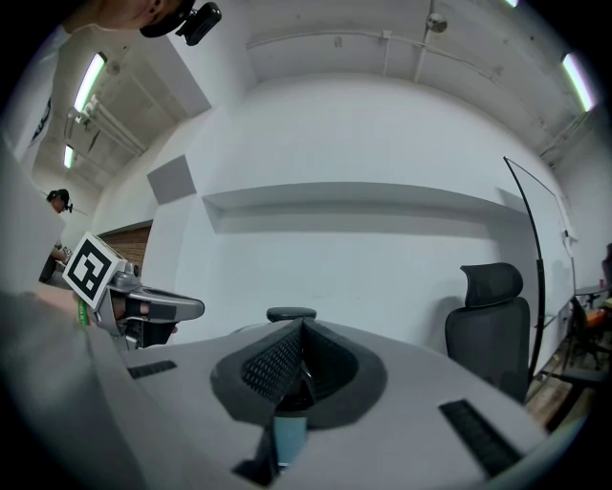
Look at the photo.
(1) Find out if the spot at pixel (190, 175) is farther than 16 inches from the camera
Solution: yes
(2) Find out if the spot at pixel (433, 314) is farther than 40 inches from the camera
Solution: no
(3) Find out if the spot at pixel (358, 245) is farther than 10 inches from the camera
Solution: yes
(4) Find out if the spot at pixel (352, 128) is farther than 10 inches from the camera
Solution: yes
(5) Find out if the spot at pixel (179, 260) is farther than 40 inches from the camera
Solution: no
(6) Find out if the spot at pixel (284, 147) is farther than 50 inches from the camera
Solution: no
